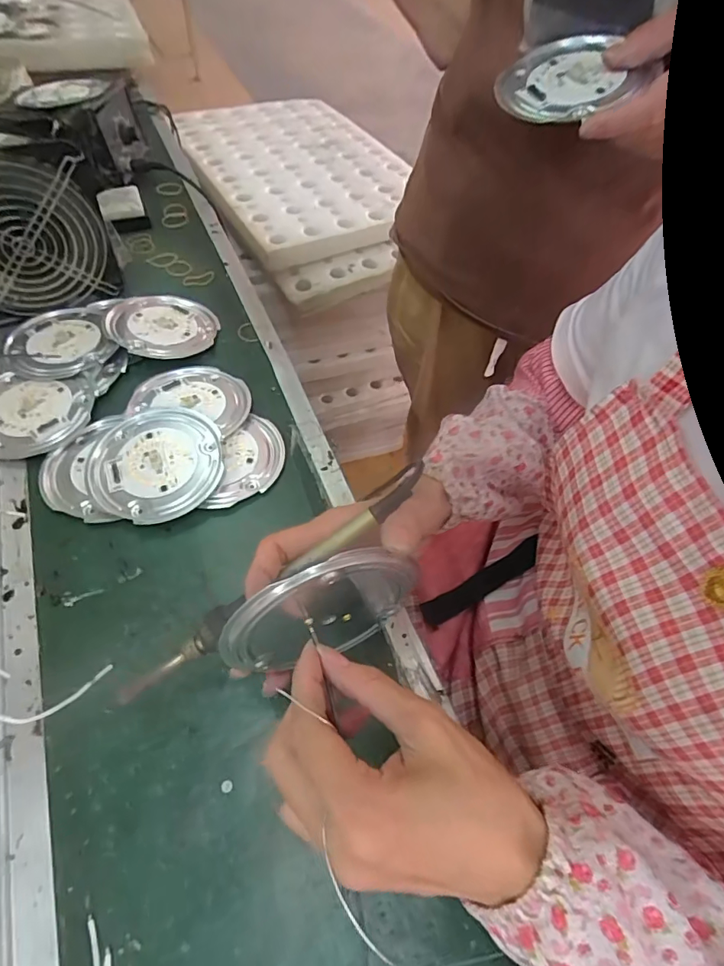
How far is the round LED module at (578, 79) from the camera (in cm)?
34.0
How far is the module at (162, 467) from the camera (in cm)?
38.9
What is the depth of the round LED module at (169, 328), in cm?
48.5
